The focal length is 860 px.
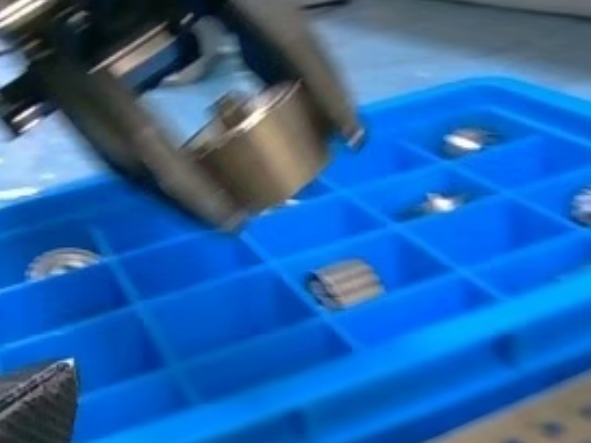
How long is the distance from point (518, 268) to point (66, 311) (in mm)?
184

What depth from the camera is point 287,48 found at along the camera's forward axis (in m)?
0.213

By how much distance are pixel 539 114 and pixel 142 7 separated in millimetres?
272

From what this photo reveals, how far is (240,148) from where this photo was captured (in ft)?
0.646

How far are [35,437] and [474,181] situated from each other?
33.8 centimetres

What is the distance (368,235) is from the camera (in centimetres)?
35.5

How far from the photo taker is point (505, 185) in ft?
1.401

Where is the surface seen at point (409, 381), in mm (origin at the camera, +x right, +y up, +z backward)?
(32, -45, -238)

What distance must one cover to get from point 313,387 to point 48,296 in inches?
6.47

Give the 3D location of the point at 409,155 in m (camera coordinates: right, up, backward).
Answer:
(0.059, 0.033, -0.451)

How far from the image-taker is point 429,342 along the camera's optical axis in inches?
9.62

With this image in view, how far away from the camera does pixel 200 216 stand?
7.89 inches

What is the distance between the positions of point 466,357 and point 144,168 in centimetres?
10.9

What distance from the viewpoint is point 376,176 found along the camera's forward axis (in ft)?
1.509

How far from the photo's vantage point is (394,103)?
469 mm

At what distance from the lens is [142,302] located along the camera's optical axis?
321mm

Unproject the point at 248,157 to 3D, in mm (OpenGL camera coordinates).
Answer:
(-11, 14, -198)

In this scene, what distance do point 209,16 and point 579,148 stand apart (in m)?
0.236
